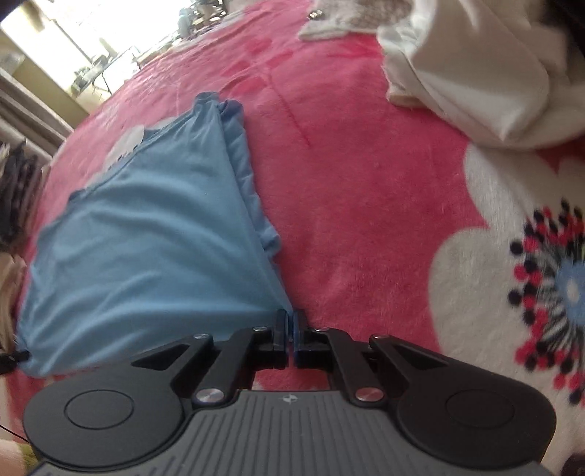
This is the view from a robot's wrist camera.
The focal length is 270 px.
Question: In terms of distance from the camera, does point x=344, y=115 exceed the white garment near x=475, y=73? Yes or no?
Answer: Yes

Question: In terms of distance from the camera, does point x=157, y=430 exceed the blanket near x=365, y=201? Yes or no?
Answer: No

Question: In terms of distance from the camera, does point x=246, y=357 exceed point x=74, y=168? Yes or no?
Answer: No

